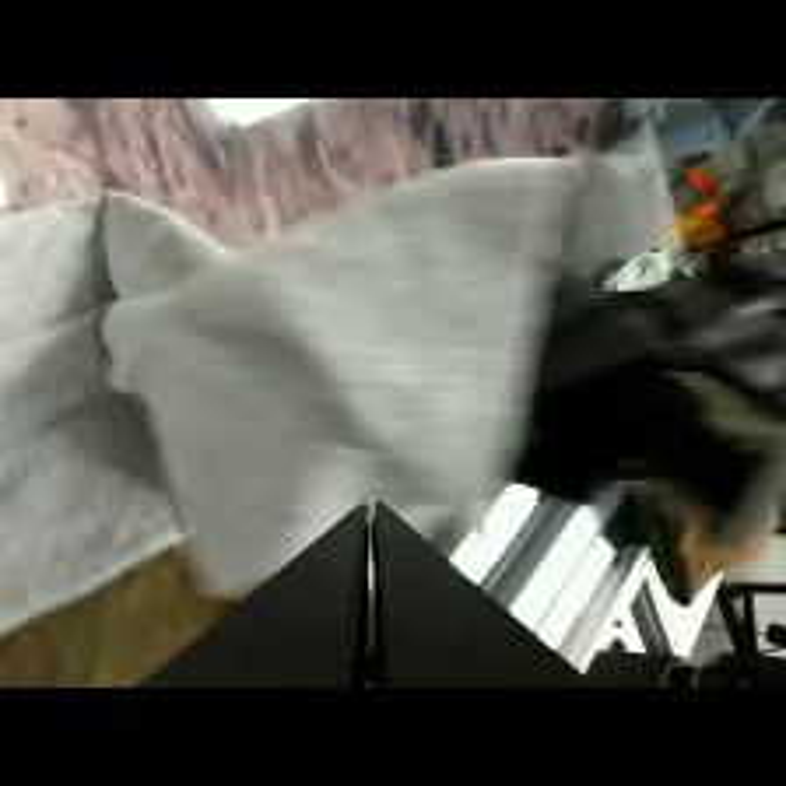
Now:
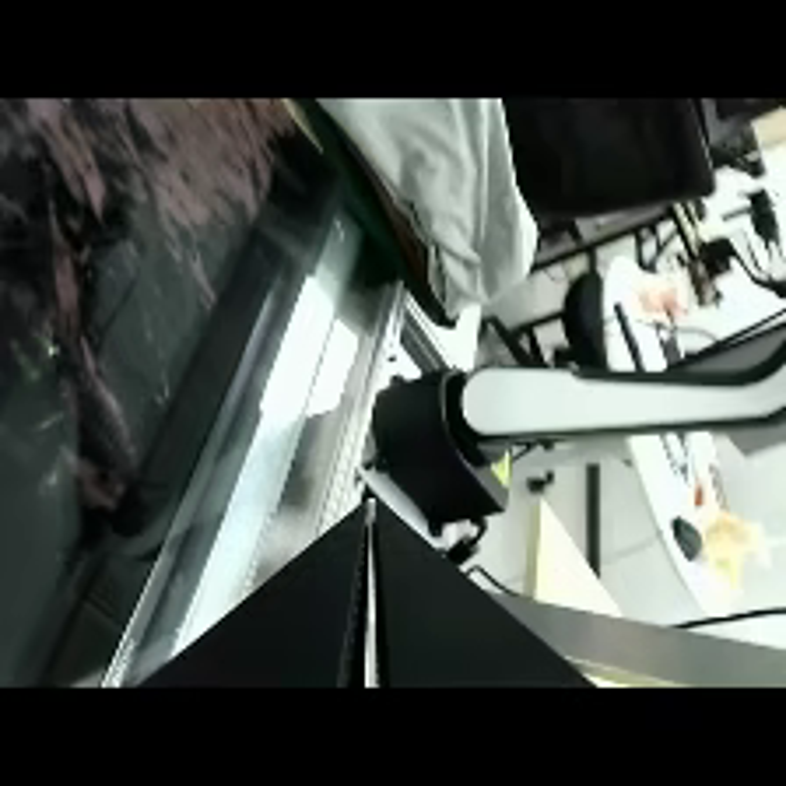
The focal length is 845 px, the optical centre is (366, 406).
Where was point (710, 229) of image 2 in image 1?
out of view
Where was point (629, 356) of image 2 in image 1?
out of view
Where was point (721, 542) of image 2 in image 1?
out of view
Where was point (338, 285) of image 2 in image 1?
[588, 538]
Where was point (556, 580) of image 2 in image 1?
out of view
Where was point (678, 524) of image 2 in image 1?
out of view
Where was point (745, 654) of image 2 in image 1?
out of view
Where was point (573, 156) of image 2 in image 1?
out of view
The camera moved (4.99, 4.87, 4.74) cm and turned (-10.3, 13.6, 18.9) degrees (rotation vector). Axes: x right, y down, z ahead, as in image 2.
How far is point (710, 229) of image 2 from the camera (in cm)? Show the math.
Same point in image 1: out of view, so can't triangulate
Depth by eye ≈ 301.0 cm
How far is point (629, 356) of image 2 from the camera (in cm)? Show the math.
Same point in image 1: out of view, so can't triangulate
Depth by eye ≈ 174.8 cm
